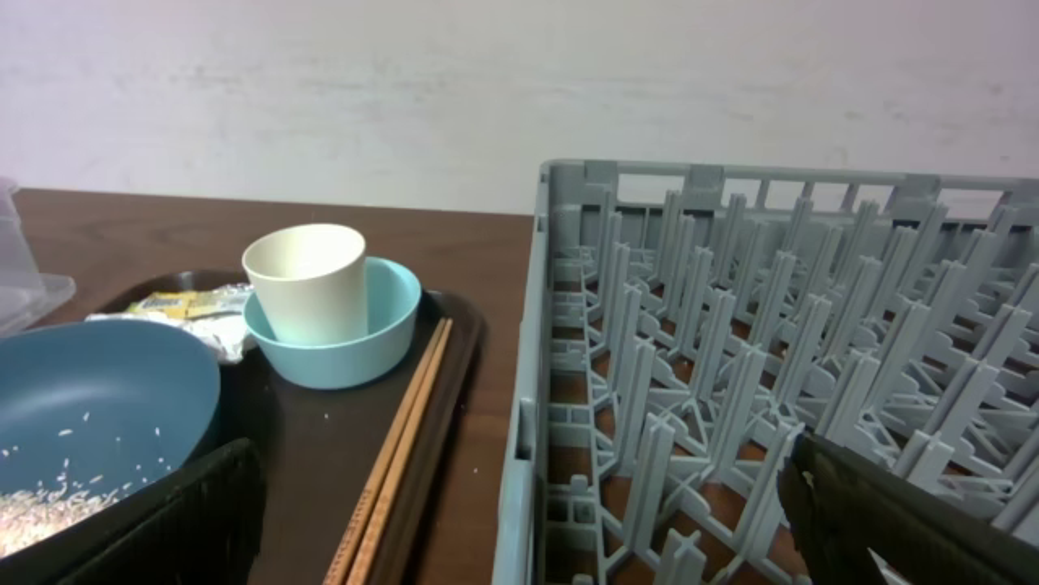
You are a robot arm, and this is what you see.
need width of the white cup at pixel 304,260
Report lengths in centimeters. Answer: To grasp the white cup at pixel 304,260, the gripper must open about 6.5 centimetres.
What is the direct line distance between the small light-blue cup at pixel 344,364 and the white cup at pixel 304,260 in centimeters? Answer: The small light-blue cup at pixel 344,364 and the white cup at pixel 304,260 are 8.0 centimetres apart.
